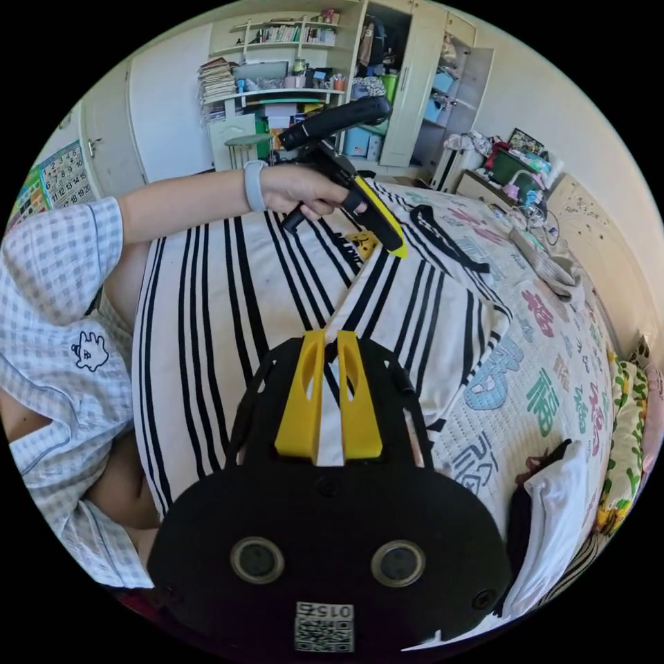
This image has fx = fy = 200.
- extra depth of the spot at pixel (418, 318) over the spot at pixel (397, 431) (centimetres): 20
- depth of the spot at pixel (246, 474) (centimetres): 5
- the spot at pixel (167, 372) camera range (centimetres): 18
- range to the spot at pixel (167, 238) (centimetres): 27
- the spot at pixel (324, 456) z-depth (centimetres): 17
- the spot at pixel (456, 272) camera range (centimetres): 33
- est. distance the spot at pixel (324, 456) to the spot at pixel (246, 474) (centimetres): 15
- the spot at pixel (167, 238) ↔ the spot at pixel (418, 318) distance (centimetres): 47
